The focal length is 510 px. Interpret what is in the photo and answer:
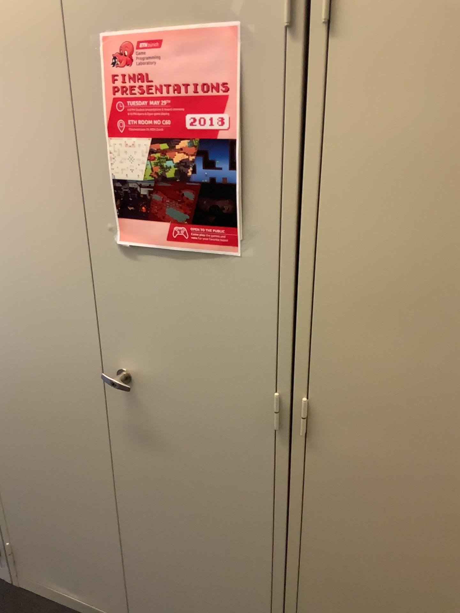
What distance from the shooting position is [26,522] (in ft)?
5.50

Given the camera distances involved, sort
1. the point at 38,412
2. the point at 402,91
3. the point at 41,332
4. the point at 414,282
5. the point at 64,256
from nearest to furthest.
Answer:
the point at 402,91
the point at 414,282
the point at 64,256
the point at 41,332
the point at 38,412

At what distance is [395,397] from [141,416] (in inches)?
25.2

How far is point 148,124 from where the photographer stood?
40.1 inches

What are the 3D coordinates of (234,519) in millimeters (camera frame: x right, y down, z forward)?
(15, 560, 1293)

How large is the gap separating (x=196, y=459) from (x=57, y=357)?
0.46 metres

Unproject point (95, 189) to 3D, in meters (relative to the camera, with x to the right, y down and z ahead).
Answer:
(-0.30, -0.25, 1.13)

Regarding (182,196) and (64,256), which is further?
(64,256)

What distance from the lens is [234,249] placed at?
1.04 meters

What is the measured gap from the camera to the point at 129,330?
48.4 inches

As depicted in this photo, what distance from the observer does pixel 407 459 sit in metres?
1.04

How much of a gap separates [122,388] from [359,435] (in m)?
0.60

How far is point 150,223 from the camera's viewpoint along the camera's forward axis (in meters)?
1.10

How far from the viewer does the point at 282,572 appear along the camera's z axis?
4.17 feet

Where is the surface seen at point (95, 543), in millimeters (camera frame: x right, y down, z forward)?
(-410, 752, 1566)

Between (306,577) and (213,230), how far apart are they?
2.89ft

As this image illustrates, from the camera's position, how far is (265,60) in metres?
0.90

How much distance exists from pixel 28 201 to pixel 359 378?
0.87 metres

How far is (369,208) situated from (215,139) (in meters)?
0.32

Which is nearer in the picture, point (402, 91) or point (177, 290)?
point (402, 91)

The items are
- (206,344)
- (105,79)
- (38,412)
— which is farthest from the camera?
(38,412)

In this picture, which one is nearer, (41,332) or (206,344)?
(206,344)

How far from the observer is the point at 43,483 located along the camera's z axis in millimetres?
1572
